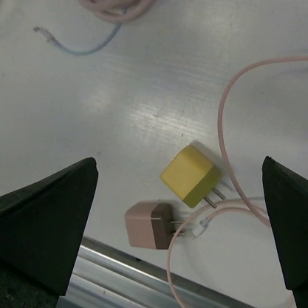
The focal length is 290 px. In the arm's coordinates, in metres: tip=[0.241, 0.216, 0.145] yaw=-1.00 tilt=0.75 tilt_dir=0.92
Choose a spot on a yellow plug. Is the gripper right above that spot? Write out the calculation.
Yellow plug: at (190, 173)
Going straight down, the gripper lands at: (227, 123)
Offset right in the image: about -0.028 m
Offset up in the image: about -0.044 m
Image right, in the arm's axes = (cos(yaw), sin(yaw)) = (cos(-1.00), sin(-1.00)) = (0.540, -0.841)
Image up, in the arm's axes = (-sin(yaw), cos(yaw)) = (0.841, 0.540)
Move = offset right * image right + offset up * image up = -0.028 * (0.540, -0.841) + (-0.044) * (0.841, 0.540) = (-0.052, 0.000) m
New position = tip + move = (0.241, 0.216) + (-0.052, 0.000) = (0.189, 0.216) m
Length of the move = sqrt((-0.052)^2 + 0.000^2) = 0.052 m
Lined up (within 0.02 m)? 0.052 >= 0.02, so no
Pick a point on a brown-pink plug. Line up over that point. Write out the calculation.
Brown-pink plug: at (149, 224)
Going straight down, the gripper lands at: (227, 123)
Offset right in the image: about -0.071 m
Offset up in the image: about -0.101 m
Image right, in the arm's axes = (cos(yaw), sin(yaw)) = (cos(-1.00), sin(-1.00)) = (0.540, -0.841)
Image up, in the arm's axes = (-sin(yaw), cos(yaw)) = (0.841, 0.540)
Move = offset right * image right + offset up * image up = -0.071 * (0.540, -0.841) + (-0.101) * (0.841, 0.540) = (-0.123, 0.005) m
New position = tip + move = (0.241, 0.216) + (-0.123, 0.005) = (0.118, 0.221) m
Length of the move = sqrt((-0.123)^2 + 0.005^2) = 0.123 m
Lined up before the move (within 0.02 m)? 0.123 >= 0.02, so no
